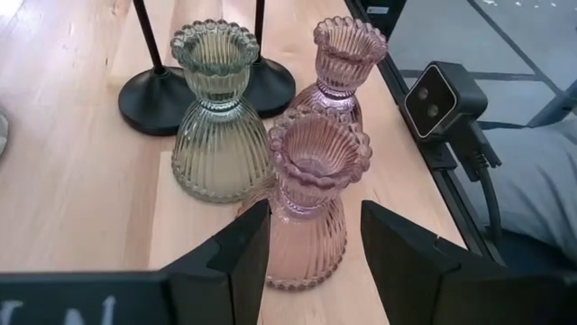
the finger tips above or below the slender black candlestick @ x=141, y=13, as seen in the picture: Below.
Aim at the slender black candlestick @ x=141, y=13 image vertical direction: Up.
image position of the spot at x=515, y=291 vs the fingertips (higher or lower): Lower.
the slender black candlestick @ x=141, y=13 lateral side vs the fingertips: Left.
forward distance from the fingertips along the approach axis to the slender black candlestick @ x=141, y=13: 4 inches.
